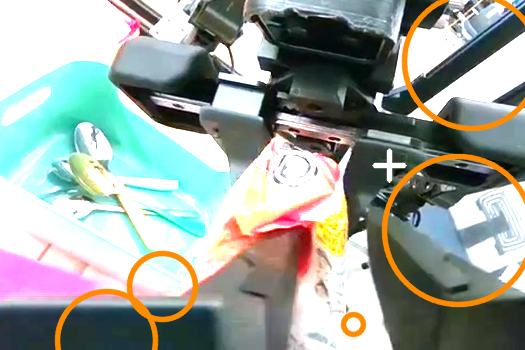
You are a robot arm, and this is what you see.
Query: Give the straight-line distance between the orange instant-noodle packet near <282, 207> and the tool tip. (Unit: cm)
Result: 2.6
